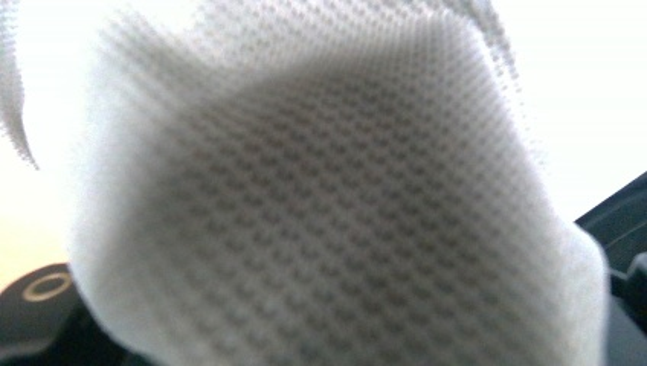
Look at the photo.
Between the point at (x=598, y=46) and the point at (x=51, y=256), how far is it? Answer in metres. approximately 0.460 metres
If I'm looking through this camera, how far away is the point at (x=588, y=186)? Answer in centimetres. approximately 27.6 centimetres
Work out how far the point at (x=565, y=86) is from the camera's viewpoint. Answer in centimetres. approximately 24.9 centimetres
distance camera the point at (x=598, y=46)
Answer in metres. approximately 0.241 metres
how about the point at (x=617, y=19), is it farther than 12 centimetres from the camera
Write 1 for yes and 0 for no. 1
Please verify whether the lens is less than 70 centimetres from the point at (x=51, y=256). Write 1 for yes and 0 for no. 1
